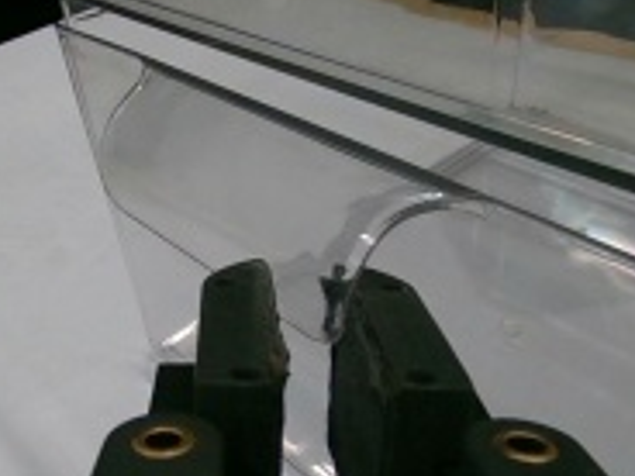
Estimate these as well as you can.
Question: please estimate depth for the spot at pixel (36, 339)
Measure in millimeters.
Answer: ~237 mm.

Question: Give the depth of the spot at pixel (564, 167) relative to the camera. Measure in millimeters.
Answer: ~78 mm.

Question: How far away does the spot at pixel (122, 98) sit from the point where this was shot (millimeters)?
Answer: ~167 mm.

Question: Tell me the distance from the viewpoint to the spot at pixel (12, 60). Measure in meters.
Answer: ~0.440 m.

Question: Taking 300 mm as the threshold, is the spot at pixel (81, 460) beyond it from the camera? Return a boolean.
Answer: False

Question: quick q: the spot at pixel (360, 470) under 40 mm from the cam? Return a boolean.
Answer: False

